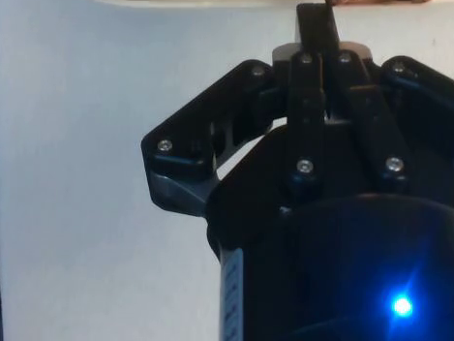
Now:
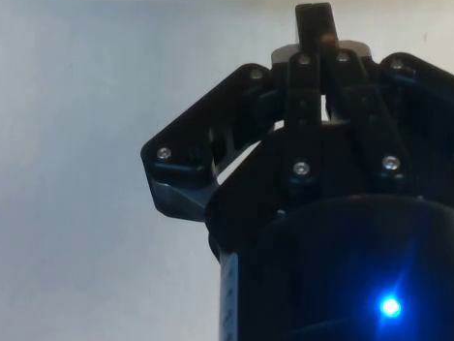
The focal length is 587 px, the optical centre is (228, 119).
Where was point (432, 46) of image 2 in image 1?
[453, 60]
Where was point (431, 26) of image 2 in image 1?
[453, 41]
